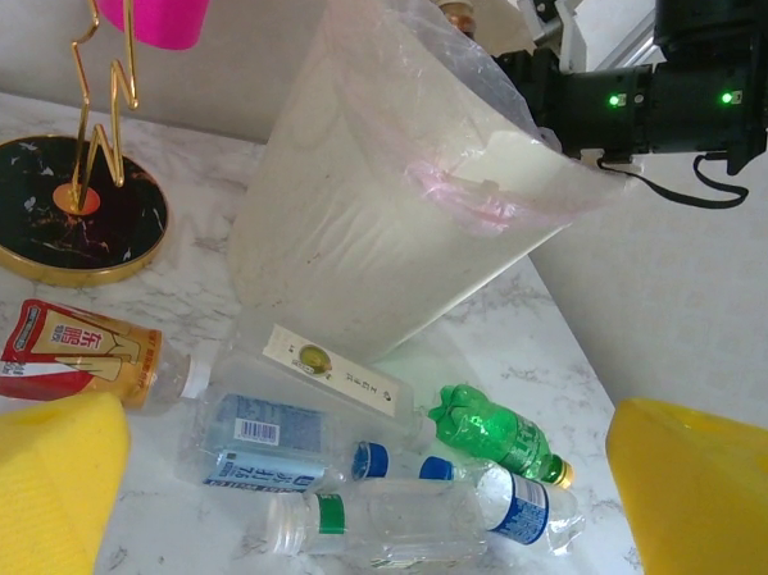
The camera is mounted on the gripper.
### Which of the red-labelled bottle seen at column 76, row 351 or the blue label seen at column 268, row 441 survives longer if the picture is cropped downward from its top?
a: the red-labelled bottle
b: the blue label
b

### Which arrow key, left or right, moves a cursor on this image from the red-labelled bottle seen at column 76, row 351 toward the green bottle seen at column 499, row 436?
a: left
b: right
b

### Poking the blue label seen at column 268, row 441 so it moves away from the image's vertical centre line: left or right side?
a: right
b: left
a

### Name the side of the cream label seen at column 340, row 370 where the green bottle seen at column 499, row 436 isn't, left or right.
a: right
b: left
b

